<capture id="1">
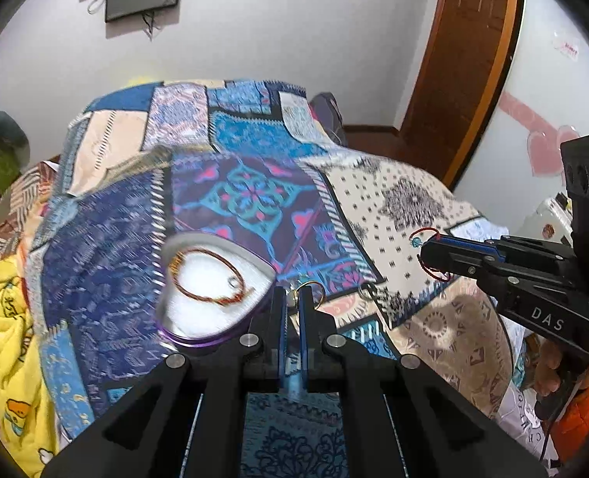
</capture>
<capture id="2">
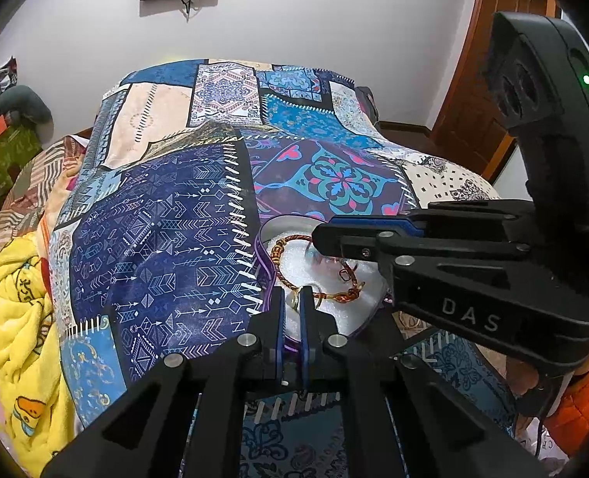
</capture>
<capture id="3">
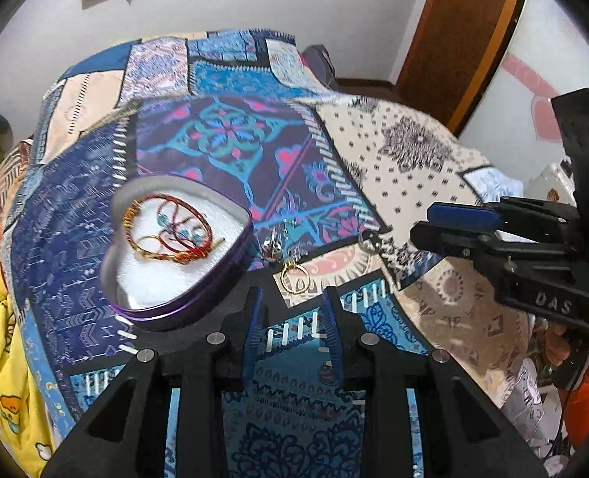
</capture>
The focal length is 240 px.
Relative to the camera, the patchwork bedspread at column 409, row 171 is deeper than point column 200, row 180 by 0.04 m.
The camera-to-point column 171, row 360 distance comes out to 0.07 m.
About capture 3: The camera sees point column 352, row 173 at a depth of 0.23 m.
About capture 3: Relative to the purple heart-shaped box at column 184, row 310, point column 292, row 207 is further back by 0.08 m.
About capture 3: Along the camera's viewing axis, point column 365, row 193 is 0.22 m out.
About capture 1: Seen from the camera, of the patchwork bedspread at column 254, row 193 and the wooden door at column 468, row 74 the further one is the wooden door.
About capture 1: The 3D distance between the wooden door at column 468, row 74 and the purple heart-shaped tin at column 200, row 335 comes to 2.11 m.
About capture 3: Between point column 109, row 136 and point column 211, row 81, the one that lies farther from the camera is point column 211, row 81.
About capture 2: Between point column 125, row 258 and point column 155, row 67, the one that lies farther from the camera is point column 155, row 67.
